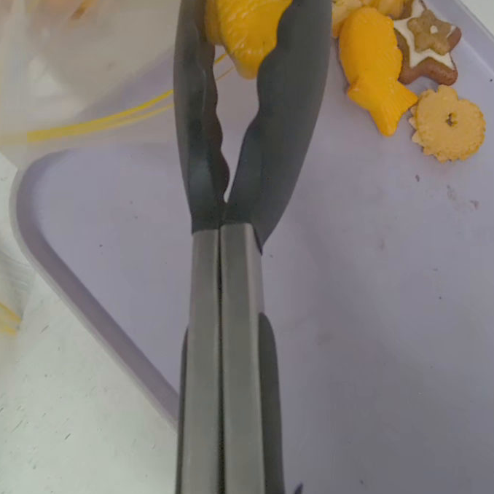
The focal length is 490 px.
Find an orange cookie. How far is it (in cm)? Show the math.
Pixel: (451, 126)
Endpoints: (416, 106), (479, 148)
Size in pixels = sqrt((479 - 416)^2 + (148 - 106)^2) = 76 px
Physical size: about 4.2 cm
Distance = focal length * physical size / size in pixels = 490 * 4.2 / 76 = 27.1 cm
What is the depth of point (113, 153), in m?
0.234
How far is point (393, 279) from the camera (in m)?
0.253
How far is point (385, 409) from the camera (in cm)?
23.3
